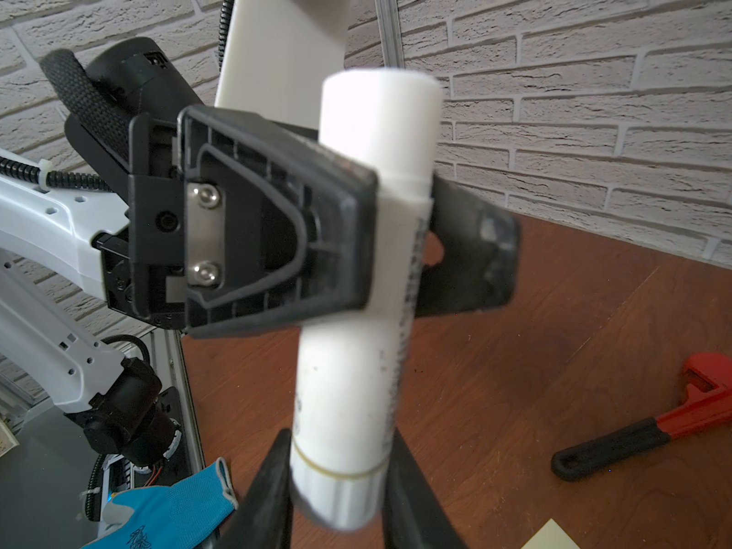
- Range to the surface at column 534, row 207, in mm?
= 687
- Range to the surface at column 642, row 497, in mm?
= 305
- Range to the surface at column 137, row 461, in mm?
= 383
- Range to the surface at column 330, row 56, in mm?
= 113
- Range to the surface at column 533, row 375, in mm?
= 409
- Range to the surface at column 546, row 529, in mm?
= 298
